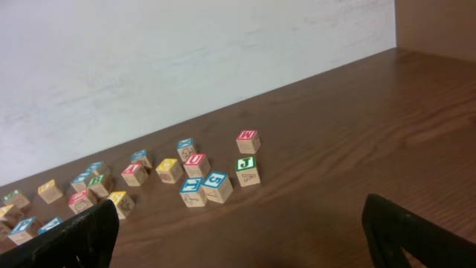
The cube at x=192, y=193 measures 0.034 m across.
